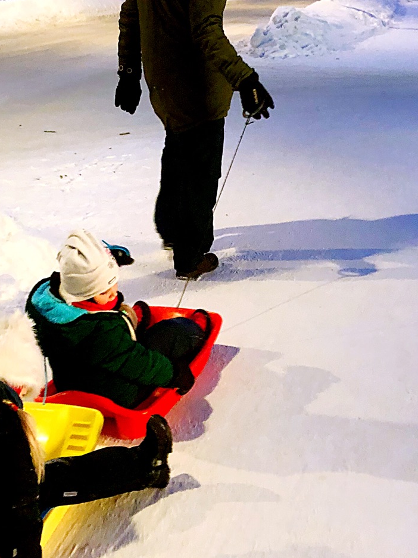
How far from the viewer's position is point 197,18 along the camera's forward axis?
437 cm

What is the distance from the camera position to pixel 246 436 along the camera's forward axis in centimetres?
327

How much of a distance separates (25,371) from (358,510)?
120 cm

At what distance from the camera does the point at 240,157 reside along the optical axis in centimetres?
802

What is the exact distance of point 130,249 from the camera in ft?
17.9

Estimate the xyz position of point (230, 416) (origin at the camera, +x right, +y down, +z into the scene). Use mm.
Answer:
(87, 561, 3427)

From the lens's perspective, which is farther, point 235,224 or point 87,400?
point 235,224

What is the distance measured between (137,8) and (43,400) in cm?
256

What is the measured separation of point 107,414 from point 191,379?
0.42 m

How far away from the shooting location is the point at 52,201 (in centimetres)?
665

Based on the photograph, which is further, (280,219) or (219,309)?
(280,219)

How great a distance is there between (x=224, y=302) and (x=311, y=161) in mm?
3511

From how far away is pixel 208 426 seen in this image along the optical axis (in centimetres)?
336

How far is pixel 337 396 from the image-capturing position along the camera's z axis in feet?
11.7

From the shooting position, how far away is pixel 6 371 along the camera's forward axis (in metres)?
2.64

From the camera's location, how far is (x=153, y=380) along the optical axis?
3.17 m

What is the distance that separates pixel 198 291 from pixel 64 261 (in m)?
1.86

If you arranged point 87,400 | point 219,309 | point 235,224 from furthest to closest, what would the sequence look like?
point 235,224
point 219,309
point 87,400

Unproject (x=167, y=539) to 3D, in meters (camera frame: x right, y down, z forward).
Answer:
(-0.13, 0.83, 2.69)

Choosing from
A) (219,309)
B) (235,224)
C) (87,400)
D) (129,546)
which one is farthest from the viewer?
(235,224)

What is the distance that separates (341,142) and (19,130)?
12.2 ft

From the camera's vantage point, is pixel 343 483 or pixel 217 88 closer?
pixel 343 483

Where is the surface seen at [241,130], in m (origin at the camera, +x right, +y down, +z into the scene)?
(0.37, -1.70, 9.44)
